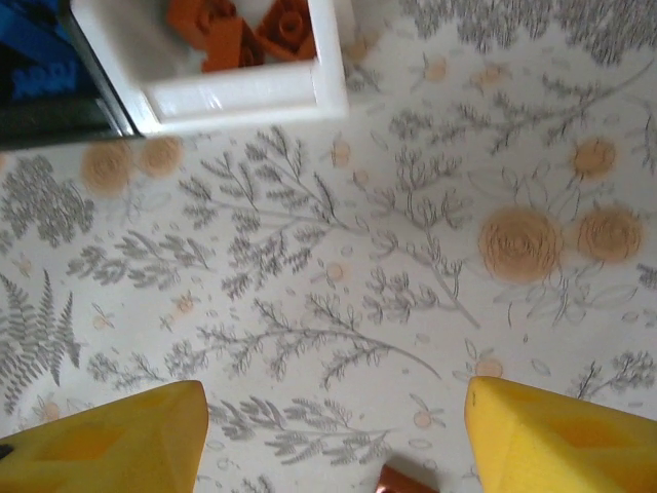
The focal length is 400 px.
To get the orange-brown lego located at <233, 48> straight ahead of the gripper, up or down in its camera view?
Move up in the image.

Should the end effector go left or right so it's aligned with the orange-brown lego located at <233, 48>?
It's left for the orange-brown lego located at <233, 48>.

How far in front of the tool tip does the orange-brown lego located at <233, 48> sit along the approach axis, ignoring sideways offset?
That'd be 16.8 cm.

